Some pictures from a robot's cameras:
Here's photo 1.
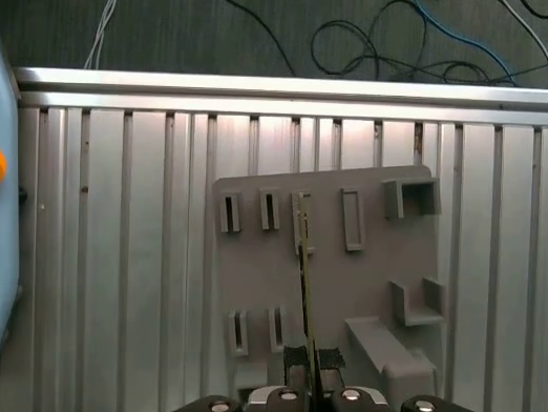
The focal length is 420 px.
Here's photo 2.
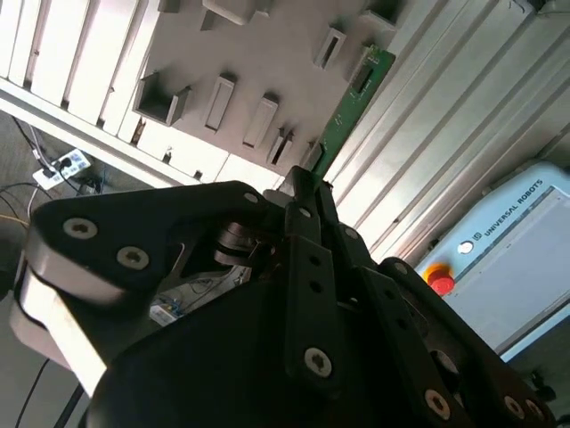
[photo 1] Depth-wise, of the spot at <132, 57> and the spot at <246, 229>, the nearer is the spot at <246, 229>.
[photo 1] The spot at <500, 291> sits 399 millimetres from the camera.
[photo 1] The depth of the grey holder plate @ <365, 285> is 391 millimetres.
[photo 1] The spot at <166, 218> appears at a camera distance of 398 millimetres.
